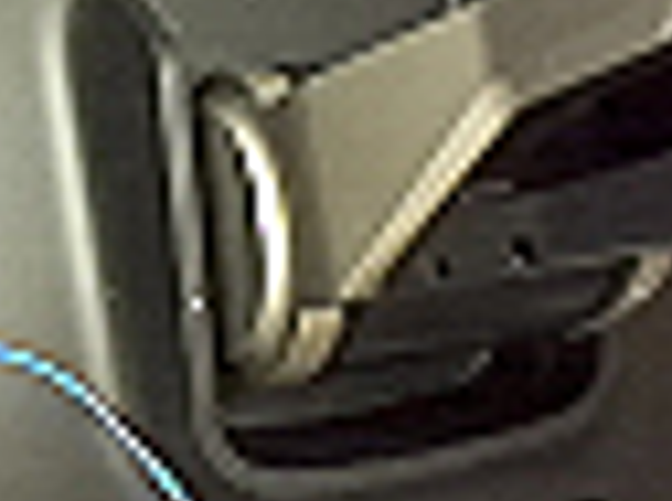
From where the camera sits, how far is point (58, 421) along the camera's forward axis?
1.209 feet

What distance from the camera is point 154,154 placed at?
372mm

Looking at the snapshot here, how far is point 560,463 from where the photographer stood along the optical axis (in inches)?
19.03

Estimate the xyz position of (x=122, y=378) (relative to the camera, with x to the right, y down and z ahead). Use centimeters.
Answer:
(-8.6, 5.2, 37.9)

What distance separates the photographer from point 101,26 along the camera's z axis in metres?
0.38

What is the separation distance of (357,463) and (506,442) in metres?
0.07

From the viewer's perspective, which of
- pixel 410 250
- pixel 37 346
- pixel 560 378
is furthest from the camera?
pixel 560 378

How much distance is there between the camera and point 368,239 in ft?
1.01

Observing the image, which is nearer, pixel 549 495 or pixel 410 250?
pixel 410 250

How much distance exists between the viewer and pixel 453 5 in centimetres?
52.2

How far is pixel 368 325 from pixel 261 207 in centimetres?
6.0

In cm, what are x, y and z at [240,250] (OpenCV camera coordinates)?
(-3.6, 0.0, 35.5)

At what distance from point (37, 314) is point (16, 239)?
31 millimetres

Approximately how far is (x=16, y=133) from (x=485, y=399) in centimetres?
25.4

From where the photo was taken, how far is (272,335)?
345 millimetres

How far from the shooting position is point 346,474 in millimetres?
401

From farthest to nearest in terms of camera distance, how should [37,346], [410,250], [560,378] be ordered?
[560,378] → [37,346] → [410,250]

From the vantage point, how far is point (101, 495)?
0.38 meters

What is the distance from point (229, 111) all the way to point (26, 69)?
0.306 feet

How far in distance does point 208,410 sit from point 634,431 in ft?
0.78

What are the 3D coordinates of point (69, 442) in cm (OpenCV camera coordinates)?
(-10.7, 7.7, 37.0)

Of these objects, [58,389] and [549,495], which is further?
[549,495]
